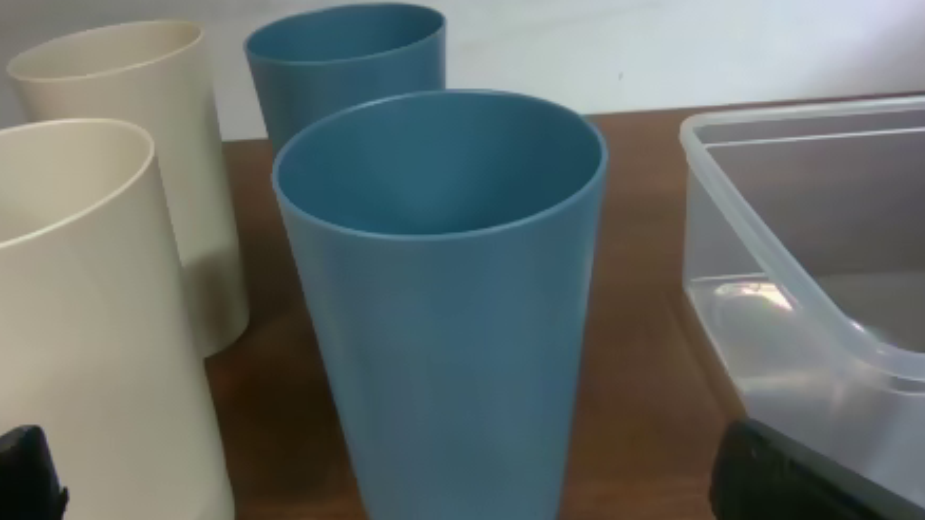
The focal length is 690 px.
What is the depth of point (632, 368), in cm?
34.0
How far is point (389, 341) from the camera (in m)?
0.174
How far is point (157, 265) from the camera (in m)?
0.209
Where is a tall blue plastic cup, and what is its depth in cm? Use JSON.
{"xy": [440, 182], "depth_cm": 24.1}
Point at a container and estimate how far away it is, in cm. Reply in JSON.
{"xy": [862, 362], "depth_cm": 21.1}
